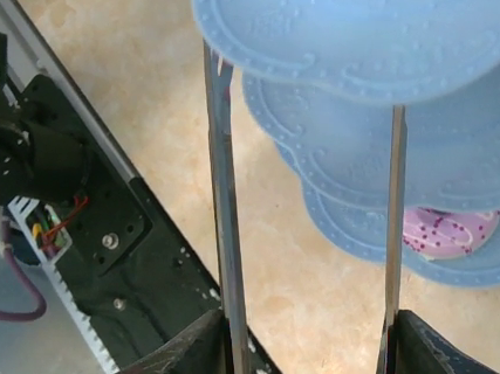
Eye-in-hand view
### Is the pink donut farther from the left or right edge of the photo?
left

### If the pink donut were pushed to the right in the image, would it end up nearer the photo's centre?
no

